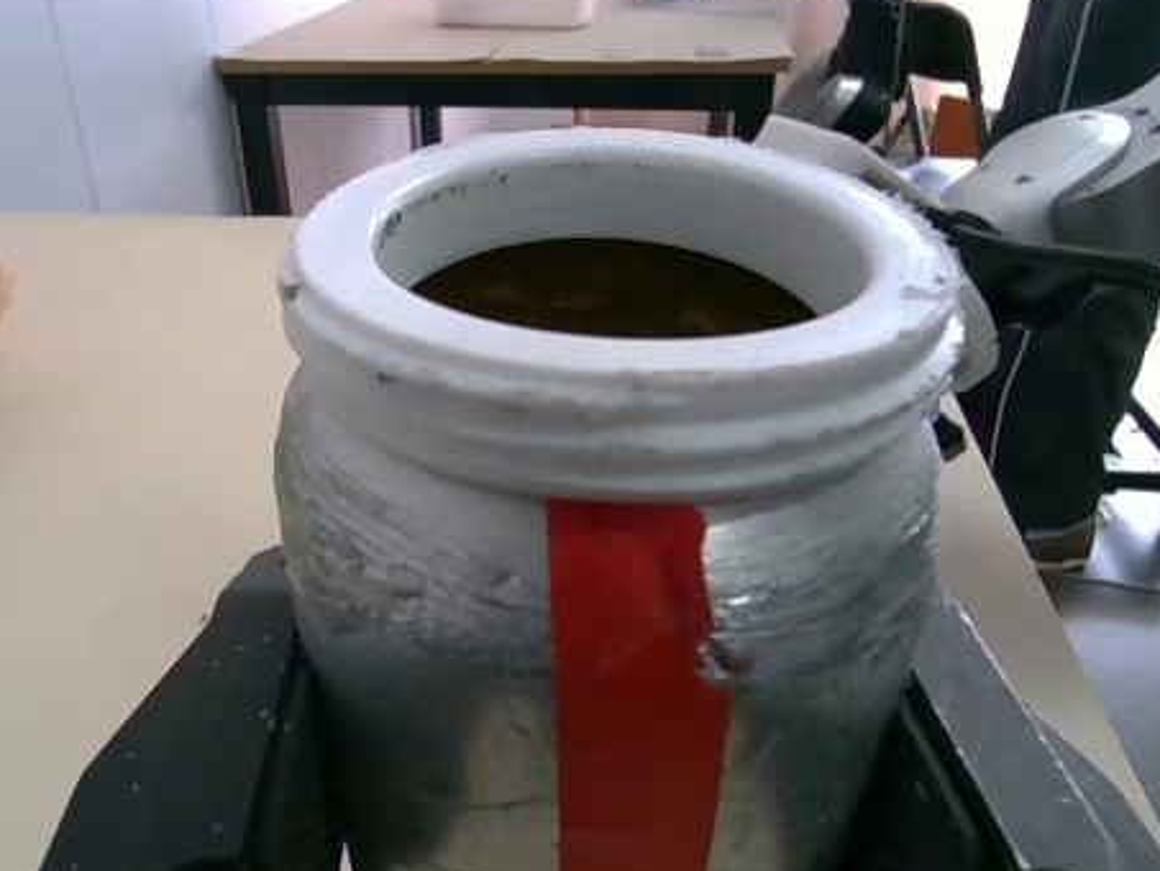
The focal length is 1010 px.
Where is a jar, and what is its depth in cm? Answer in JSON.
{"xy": [610, 582], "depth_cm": 5.6}
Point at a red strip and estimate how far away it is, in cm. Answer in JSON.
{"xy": [638, 718], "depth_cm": 5.8}
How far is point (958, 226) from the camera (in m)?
0.316
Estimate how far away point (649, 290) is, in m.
0.076
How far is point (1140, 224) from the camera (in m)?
0.319
